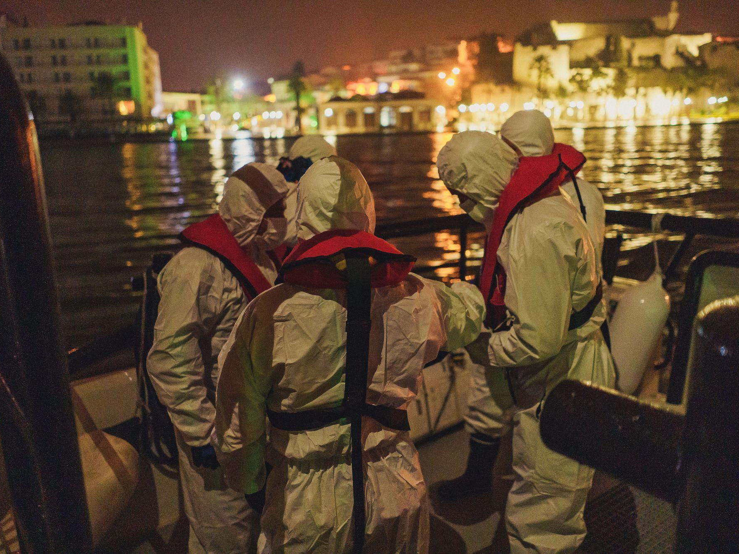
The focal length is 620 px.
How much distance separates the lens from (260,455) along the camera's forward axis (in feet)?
6.81

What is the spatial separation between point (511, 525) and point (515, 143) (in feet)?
6.89

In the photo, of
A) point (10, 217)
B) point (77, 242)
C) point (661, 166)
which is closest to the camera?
point (10, 217)

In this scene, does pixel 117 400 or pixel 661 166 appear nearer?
pixel 117 400

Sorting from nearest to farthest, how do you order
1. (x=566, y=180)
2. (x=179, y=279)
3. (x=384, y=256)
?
(x=384, y=256)
(x=179, y=279)
(x=566, y=180)

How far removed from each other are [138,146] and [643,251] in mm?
65339

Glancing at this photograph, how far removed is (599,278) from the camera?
2.87 m

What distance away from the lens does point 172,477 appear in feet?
10.2

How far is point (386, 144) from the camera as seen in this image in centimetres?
6113

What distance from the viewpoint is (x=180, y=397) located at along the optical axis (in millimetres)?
2389

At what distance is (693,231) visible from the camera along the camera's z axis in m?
3.69

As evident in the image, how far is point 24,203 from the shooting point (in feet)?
3.35

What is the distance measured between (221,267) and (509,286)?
3.86 ft

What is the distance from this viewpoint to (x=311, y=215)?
6.30 feet

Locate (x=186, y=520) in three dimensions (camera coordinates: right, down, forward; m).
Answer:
(-0.93, 1.24, 3.14)

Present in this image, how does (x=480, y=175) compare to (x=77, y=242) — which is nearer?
(x=480, y=175)

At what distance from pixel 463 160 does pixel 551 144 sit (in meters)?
1.31

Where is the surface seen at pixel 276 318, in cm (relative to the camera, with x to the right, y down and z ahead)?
(-28, 12, 183)

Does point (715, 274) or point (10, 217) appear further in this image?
point (715, 274)

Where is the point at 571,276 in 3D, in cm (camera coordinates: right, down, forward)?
(82, 0, 256)

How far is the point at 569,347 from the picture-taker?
2.78 m

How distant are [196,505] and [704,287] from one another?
271 cm

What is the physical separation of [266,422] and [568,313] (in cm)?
127
